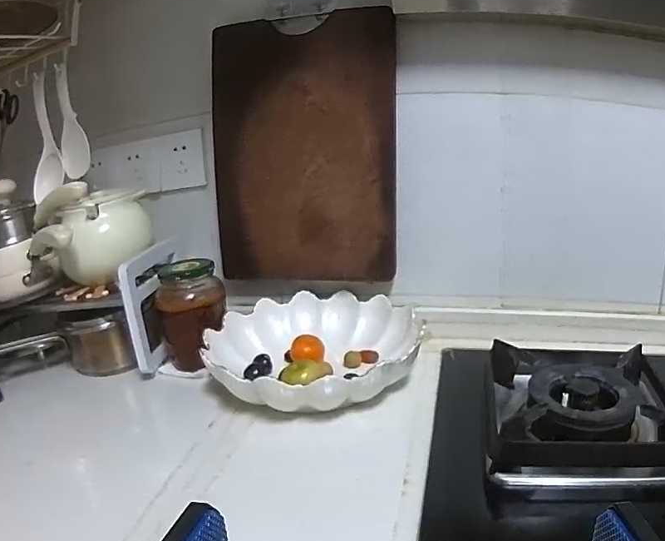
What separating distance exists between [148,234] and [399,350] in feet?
1.377

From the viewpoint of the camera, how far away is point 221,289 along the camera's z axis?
71.8 cm

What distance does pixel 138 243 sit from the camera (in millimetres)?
739

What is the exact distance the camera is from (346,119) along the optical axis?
2.254 feet

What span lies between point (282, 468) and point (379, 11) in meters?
0.578

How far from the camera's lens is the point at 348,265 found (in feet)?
2.428

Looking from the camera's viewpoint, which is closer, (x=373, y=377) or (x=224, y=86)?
(x=373, y=377)

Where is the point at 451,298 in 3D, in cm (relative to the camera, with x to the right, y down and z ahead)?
(17.7, 4.0, 75.0)

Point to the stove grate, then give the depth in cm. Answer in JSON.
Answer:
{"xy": [586, 409], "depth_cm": 46.2}

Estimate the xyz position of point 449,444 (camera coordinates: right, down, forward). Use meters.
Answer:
(0.116, 0.175, 0.486)

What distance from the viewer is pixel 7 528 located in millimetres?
399

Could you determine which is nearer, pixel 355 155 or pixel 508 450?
pixel 508 450

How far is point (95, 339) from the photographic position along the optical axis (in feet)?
2.310

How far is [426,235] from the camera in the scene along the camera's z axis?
2.411 feet

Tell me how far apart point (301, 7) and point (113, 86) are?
344mm

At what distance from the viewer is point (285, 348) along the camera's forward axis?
72.7 cm

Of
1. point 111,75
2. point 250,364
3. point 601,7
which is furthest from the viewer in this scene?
point 111,75

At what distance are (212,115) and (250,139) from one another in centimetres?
9.1
